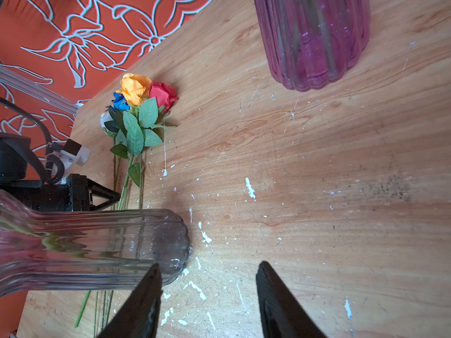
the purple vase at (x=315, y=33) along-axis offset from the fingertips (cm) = 15.0
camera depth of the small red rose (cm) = 36.0
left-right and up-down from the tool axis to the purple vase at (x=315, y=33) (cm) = right: 10.3, then up: 11.0
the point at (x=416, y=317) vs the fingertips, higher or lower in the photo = lower
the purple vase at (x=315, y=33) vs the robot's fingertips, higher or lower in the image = higher
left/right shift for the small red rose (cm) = left: 8.8
